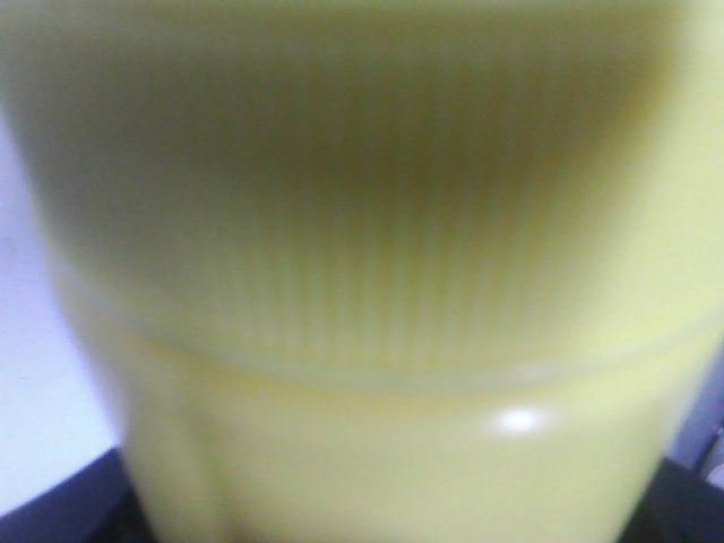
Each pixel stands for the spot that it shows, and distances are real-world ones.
how far between the spot at pixel column 276, row 372 and the spot at pixel column 24, row 453
22.1 cm

i need the depth for the spot at pixel column 276, row 372
10.6 cm

How far away from the viewer does the spot at pixel column 453, row 71 sit?
13.2 cm

What's the range from the camera to the spot at pixel column 255, row 482?
7.2 cm

From where this photo was taken, how far away is the spot at pixel column 580, row 236?
17.2 cm

How far does the spot at pixel column 24, row 453 lie from the point of view of this shot?
26.2 cm

Give me the range from the camera to the spot at pixel column 74, row 351.
25.6 cm

